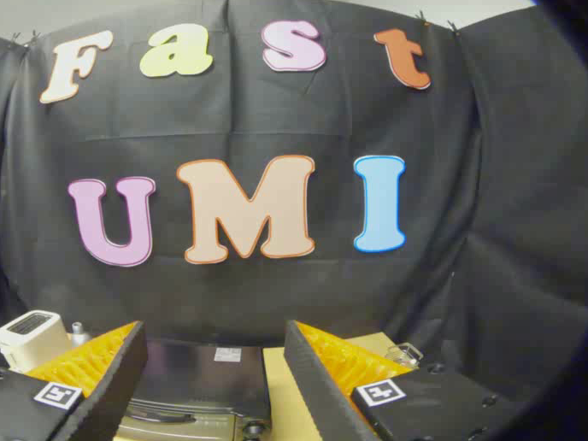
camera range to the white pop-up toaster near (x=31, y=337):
0.376 m
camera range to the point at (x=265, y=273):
0.773 m
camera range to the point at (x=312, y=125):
0.756 m
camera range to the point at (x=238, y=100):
0.714 m
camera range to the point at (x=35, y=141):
0.602 m
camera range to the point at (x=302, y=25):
0.728 m
